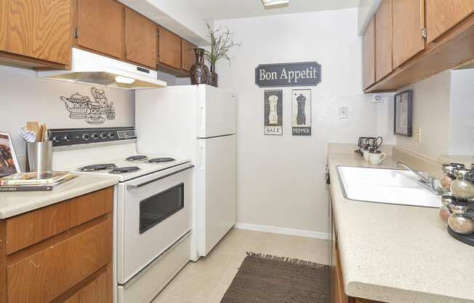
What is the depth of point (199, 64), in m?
2.619
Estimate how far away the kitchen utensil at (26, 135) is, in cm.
161.8
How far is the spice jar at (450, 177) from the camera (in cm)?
100.1
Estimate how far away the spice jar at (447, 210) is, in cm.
83.2
